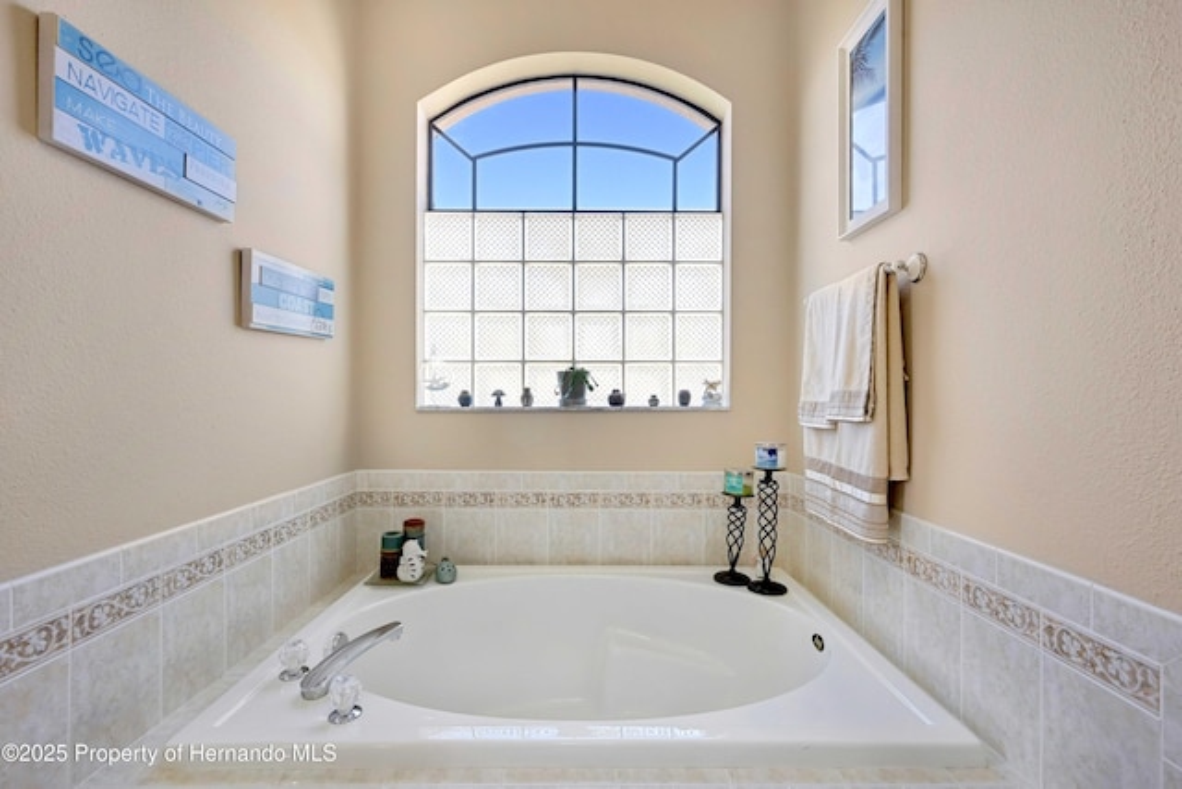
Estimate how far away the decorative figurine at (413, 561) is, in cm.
185.1
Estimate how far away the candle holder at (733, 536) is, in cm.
197.3
